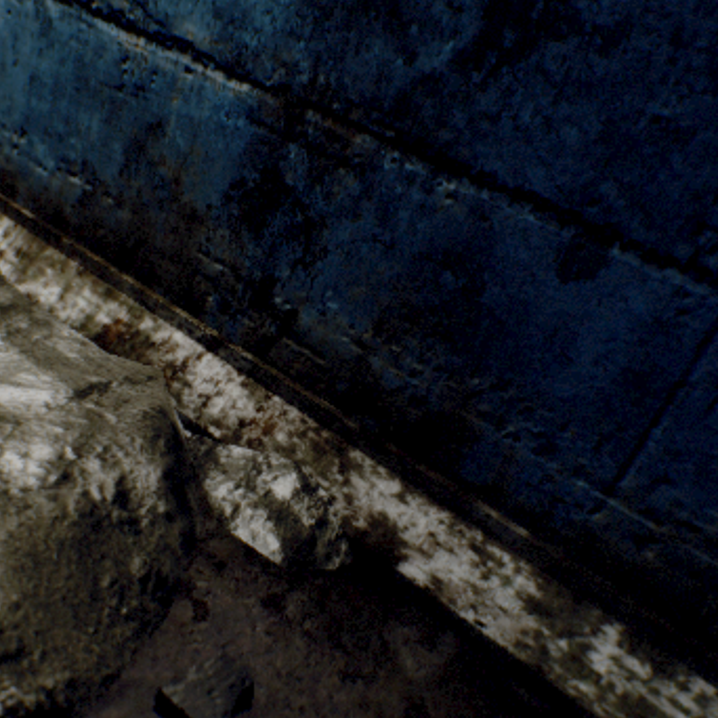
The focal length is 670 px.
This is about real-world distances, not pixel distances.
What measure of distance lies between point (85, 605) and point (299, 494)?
0.42 m

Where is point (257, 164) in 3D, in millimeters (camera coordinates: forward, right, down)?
(1164, -180, -336)

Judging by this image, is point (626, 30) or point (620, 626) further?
point (620, 626)

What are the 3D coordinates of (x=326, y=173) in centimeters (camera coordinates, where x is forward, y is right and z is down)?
(110, -6, -30)

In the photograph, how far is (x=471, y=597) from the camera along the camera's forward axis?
3.40 ft

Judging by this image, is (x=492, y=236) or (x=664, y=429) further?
(x=492, y=236)

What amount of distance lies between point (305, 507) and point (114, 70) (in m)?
0.91

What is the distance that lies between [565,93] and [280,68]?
47 centimetres

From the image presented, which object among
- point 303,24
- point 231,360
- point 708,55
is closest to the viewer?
point 708,55

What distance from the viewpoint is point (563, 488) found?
101 centimetres

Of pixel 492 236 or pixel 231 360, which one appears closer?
pixel 492 236

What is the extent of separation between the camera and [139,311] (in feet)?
4.45

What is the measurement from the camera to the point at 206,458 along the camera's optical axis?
3.91 ft

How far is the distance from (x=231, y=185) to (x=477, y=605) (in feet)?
2.68

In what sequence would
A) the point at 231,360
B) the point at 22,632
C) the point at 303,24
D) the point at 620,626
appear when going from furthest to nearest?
the point at 231,360
the point at 303,24
the point at 620,626
the point at 22,632

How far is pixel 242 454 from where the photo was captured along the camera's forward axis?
1189 mm

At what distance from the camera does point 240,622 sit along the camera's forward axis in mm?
919

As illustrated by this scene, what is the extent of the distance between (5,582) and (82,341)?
703 millimetres

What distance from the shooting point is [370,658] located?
37.2 inches

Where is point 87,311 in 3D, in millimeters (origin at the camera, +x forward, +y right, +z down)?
(1387, -578, -99)

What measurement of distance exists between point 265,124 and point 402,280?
14.2 inches

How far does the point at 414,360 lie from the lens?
3.57ft

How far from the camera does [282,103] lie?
43.8 inches
